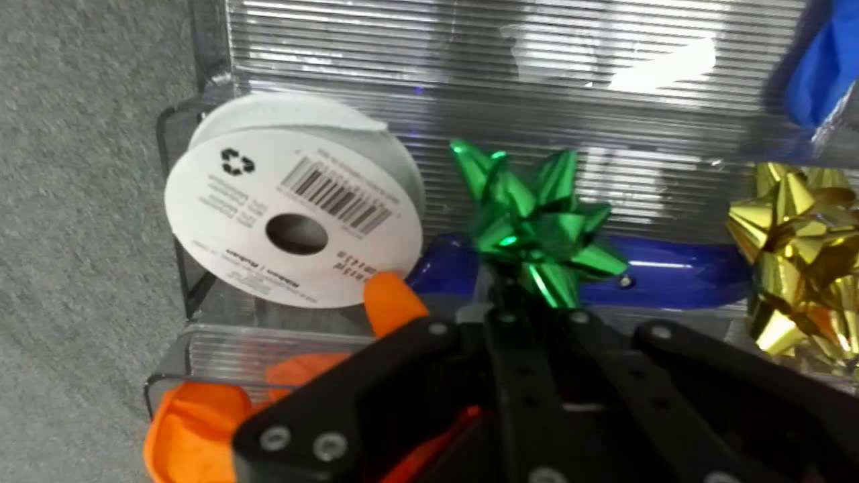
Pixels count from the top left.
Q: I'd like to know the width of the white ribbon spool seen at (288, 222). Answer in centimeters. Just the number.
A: 7.4
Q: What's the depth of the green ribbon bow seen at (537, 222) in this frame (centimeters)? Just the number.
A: 13.8
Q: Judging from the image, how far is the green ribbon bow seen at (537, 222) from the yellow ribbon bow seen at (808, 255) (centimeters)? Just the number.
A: 9.1
